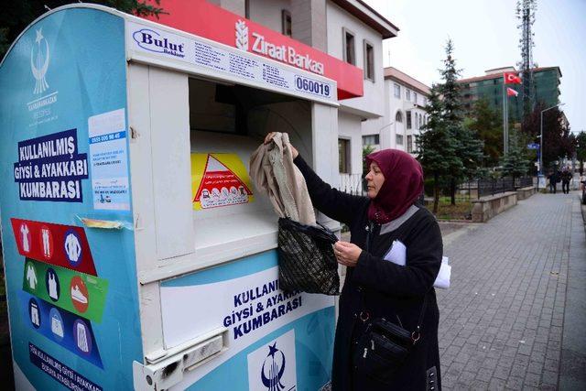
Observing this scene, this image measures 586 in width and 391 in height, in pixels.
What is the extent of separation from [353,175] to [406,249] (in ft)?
42.8

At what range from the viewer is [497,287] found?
18.9ft

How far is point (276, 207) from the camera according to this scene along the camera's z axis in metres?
2.10

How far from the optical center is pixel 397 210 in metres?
1.97

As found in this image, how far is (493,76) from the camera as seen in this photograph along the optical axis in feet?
251

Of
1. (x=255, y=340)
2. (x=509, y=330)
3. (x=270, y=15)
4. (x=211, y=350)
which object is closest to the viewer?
(x=211, y=350)

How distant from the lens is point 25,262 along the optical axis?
2.12 metres

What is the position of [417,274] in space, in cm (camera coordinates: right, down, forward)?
(60, 38, 181)

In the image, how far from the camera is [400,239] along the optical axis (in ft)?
6.31

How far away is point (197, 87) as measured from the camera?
262cm

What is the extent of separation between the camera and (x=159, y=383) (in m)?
1.40

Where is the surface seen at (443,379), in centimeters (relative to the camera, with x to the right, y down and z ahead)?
(129, 158, 326)

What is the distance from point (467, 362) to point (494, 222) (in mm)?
10405

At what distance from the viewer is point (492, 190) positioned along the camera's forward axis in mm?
15734

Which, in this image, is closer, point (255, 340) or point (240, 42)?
point (255, 340)

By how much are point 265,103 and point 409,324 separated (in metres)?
1.75

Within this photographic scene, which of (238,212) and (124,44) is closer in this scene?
(124,44)

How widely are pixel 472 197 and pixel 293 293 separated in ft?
63.9

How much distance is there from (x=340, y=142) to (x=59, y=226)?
574 inches

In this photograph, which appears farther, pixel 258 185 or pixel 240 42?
pixel 240 42

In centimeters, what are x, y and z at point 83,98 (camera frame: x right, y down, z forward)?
(-87, -40, 157)

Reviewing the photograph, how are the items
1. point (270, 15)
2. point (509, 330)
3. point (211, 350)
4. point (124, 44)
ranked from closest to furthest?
point (124, 44) → point (211, 350) → point (509, 330) → point (270, 15)

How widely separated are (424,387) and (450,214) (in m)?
13.3
